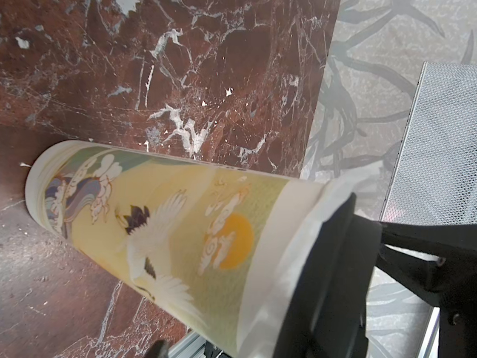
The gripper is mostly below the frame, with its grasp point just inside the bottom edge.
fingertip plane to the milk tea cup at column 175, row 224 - 2.8 cm
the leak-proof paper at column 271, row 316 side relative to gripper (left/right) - right
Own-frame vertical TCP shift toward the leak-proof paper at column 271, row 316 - up
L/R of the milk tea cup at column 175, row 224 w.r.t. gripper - left
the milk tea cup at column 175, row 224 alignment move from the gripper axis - left 2.3 cm, then up 2.9 cm
